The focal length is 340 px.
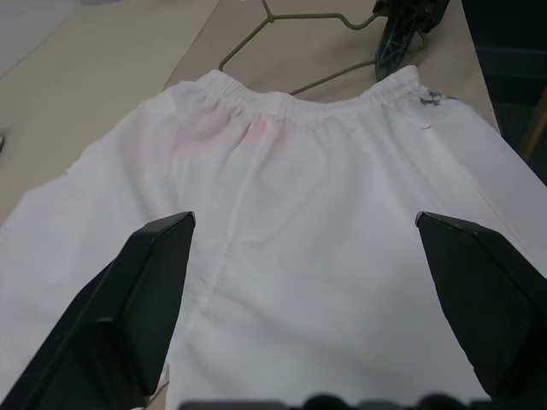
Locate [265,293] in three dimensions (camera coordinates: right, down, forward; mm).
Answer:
(-3, 58, 226)

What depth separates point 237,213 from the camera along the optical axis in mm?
269

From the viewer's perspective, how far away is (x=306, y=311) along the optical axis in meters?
0.21

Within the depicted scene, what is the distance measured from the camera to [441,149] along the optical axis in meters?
0.26

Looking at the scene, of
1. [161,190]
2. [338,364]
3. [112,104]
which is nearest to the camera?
[338,364]

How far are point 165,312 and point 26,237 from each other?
31.9cm

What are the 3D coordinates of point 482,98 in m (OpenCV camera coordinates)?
(0.194, -0.099, 0.304)

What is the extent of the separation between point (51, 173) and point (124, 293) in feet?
1.30

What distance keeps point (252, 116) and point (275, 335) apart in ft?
0.69

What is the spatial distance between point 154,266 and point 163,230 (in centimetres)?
1.2

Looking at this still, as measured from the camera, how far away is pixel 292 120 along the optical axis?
1.060 feet

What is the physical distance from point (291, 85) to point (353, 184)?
0.18 meters

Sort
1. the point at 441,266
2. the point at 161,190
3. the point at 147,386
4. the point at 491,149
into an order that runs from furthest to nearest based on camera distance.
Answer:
the point at 161,190, the point at 491,149, the point at 441,266, the point at 147,386

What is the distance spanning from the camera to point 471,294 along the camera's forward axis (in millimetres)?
78

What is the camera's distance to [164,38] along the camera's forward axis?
55.1 centimetres

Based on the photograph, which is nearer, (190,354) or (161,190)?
(190,354)

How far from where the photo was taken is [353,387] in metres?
0.18

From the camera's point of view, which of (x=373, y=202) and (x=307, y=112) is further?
(x=307, y=112)

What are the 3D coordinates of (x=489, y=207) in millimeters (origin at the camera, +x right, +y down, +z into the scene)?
(144, 1, 219)

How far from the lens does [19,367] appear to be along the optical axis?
9.02 inches

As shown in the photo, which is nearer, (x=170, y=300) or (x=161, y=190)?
(x=170, y=300)

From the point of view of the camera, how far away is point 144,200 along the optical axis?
29.7 cm

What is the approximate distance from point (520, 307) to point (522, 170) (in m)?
0.20
